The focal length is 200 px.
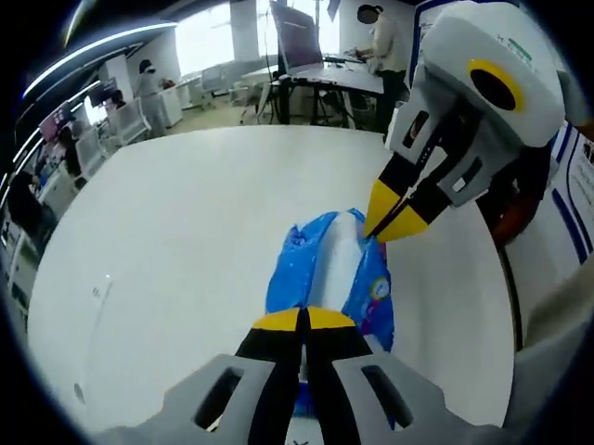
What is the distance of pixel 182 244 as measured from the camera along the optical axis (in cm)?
21.4

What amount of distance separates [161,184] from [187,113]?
427.4 centimetres

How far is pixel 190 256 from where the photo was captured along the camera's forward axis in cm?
20.3

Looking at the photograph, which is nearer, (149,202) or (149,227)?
(149,227)

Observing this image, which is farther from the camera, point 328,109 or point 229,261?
point 328,109

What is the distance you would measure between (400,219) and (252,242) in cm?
15.8

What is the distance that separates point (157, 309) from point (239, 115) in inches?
121.90

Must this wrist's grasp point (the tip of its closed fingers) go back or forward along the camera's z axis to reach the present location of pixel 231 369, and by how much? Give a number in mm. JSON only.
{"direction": "back", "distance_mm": 74}

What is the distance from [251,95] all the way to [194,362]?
2.277 meters

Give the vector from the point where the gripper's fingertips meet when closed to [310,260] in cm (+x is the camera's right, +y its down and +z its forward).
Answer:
(0.7, -2.3, 1.1)

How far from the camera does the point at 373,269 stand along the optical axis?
13.1 centimetres

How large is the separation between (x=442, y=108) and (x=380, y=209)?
0.266 feet

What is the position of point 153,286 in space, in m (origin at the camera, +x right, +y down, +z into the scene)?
(-0.181, 0.079, 0.174)

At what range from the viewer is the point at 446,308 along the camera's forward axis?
15.3 centimetres

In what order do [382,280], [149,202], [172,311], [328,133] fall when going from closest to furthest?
[382,280] → [172,311] → [149,202] → [328,133]

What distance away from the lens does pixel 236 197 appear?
266 millimetres

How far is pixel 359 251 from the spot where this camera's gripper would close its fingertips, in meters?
0.055

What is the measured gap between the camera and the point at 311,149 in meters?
0.347

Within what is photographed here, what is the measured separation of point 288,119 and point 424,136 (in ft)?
2.244

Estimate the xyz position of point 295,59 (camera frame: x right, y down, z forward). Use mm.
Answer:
(-24, -446, 408)

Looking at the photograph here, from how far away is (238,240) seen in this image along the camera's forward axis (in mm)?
219

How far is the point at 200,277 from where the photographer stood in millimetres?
186

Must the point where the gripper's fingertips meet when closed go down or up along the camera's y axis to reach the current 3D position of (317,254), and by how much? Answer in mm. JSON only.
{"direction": "up", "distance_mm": 26}

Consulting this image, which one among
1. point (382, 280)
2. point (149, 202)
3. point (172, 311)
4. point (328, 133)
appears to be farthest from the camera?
point (328, 133)

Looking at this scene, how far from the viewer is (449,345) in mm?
126

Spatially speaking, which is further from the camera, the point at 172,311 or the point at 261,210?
the point at 261,210

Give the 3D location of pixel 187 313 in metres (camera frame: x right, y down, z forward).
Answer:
(-0.119, 0.095, 0.158)
